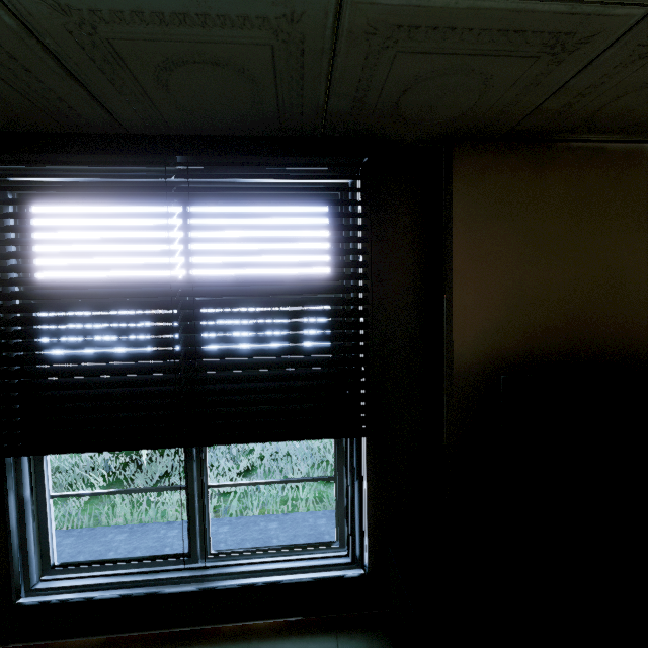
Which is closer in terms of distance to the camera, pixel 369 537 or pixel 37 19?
pixel 37 19

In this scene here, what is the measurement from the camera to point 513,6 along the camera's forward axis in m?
1.01

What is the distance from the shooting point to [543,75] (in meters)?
1.32

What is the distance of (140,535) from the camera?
3.24 metres

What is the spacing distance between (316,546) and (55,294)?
2.08 metres

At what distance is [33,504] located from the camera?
1827mm

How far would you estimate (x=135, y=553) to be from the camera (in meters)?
3.00

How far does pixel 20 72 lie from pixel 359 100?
4.39ft

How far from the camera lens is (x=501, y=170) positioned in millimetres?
1823

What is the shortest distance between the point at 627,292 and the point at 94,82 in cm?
289

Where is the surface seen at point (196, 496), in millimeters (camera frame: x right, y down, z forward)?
(-753, 1023, 1920)

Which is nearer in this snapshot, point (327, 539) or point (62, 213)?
point (62, 213)

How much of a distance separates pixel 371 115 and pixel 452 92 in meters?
0.37

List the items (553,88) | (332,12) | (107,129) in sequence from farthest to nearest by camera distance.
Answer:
(107,129)
(553,88)
(332,12)

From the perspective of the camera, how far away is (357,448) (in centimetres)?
193

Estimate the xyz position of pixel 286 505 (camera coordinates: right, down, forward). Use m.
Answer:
(-0.43, 2.06, 3.67)

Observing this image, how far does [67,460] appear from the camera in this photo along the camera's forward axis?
479cm

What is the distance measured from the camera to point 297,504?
365cm

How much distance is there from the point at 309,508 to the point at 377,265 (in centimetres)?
306

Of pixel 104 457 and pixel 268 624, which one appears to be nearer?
pixel 268 624

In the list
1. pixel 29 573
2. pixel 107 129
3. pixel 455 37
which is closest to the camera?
pixel 455 37

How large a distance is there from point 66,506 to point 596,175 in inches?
231

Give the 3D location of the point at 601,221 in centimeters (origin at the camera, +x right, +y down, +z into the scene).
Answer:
(162, -60, 188)
